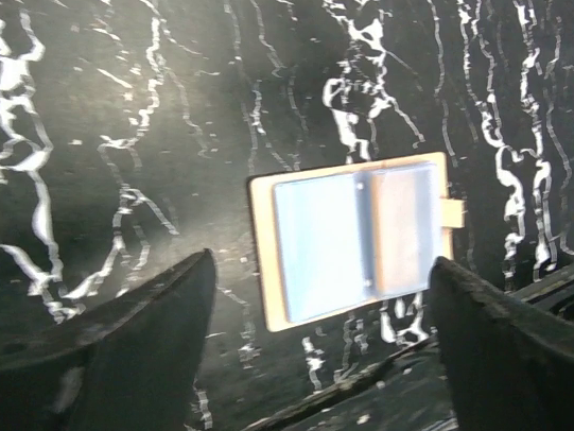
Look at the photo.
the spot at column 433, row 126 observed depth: 35 cm
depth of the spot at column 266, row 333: 32 cm
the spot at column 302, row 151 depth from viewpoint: 31 cm
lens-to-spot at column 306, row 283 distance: 32 cm
